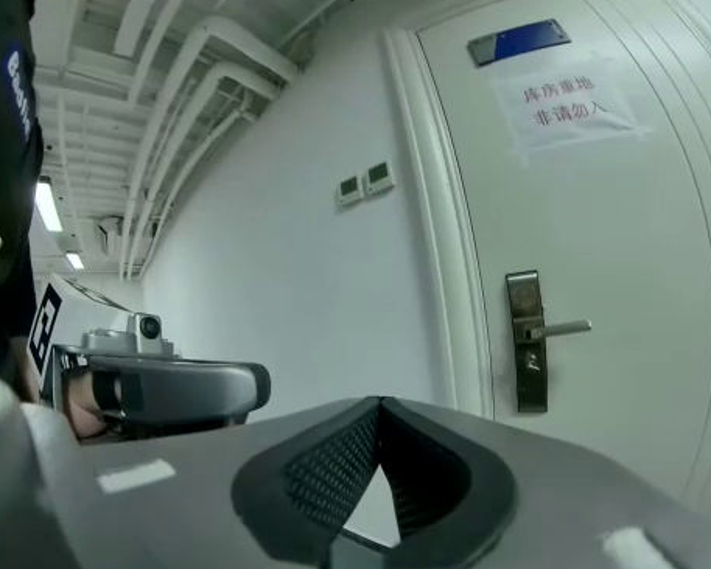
dist the paper notice at (x=562, y=98) to the spot at pixel (x=201, y=355)?
Answer: 236.8 centimeters
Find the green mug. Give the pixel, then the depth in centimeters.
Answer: not in frame
